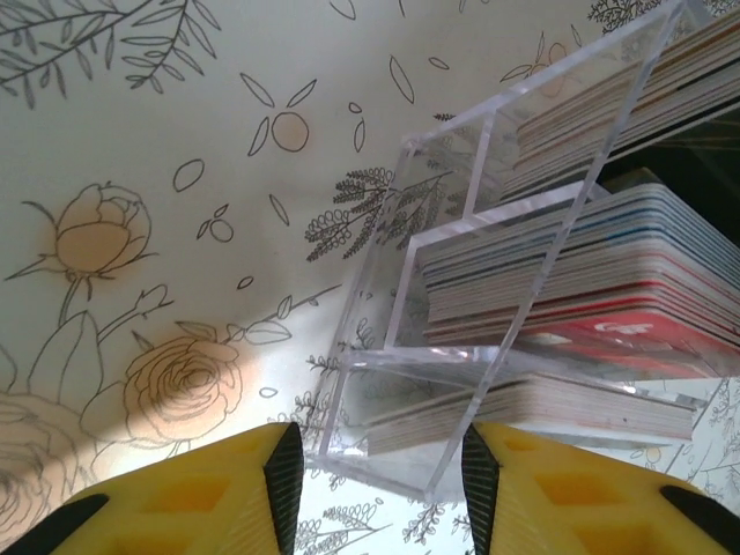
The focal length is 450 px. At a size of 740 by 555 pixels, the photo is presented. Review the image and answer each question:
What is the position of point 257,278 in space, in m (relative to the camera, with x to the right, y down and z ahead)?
(-0.028, 0.000, 0.109)

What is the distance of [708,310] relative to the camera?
85 mm

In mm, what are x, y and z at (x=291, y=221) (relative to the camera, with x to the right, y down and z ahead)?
(-20, -14, 111)

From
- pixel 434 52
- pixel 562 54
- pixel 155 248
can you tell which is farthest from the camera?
pixel 562 54

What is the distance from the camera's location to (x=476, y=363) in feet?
0.300

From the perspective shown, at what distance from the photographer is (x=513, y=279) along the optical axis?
0.086m

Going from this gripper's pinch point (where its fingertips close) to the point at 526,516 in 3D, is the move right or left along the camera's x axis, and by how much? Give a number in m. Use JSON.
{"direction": "right", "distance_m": 0.018}

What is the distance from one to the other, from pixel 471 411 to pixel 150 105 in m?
0.091

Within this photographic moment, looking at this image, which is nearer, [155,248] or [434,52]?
[155,248]

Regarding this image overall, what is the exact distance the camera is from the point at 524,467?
69 mm

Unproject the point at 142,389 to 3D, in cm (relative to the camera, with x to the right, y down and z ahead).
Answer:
(-5.2, 2.5, 10.0)

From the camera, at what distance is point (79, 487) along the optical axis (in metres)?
0.097

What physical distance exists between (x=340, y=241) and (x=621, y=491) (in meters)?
0.082

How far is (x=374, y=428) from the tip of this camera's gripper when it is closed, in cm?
3.5

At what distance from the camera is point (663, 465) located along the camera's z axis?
0.251 m

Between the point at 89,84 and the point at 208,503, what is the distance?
3.11 inches

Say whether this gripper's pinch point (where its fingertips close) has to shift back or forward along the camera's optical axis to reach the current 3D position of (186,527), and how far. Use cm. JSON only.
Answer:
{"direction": "back", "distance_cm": 3.7}

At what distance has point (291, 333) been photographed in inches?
4.60

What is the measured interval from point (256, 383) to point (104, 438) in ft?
0.113

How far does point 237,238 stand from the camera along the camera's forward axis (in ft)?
0.344

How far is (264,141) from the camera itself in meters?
0.104

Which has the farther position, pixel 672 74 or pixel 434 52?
pixel 434 52

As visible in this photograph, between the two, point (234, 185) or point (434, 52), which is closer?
point (234, 185)

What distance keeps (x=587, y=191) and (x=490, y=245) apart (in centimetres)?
2.2

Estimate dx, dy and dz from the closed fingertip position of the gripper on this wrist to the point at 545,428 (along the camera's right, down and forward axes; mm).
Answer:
(35, -2, 3)

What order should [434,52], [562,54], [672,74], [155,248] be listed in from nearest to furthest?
[672,74] < [155,248] < [434,52] < [562,54]

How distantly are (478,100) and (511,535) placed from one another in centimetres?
11.5
